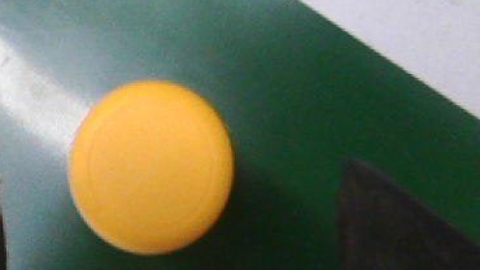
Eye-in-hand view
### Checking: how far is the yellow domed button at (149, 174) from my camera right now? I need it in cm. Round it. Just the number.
15

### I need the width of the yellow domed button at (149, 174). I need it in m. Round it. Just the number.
0.04

